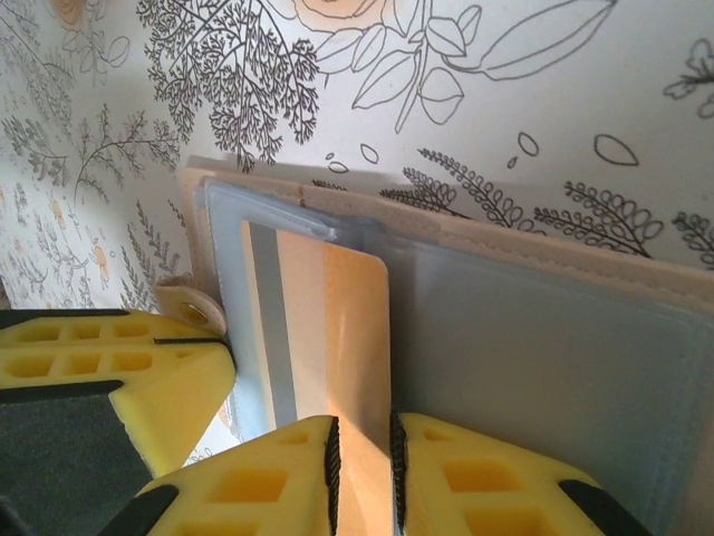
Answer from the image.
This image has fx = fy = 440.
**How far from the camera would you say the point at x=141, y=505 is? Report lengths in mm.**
Depth: 60 millimetres.

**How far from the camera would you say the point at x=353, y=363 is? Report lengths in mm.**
Depth: 100 millimetres.

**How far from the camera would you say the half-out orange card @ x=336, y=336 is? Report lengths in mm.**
Depth: 101 millimetres.

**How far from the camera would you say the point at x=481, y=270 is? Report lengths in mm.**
Depth: 76 millimetres.

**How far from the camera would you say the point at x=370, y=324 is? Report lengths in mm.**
Depth: 92 millimetres.

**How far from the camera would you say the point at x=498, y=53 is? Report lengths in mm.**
Depth: 72 millimetres.

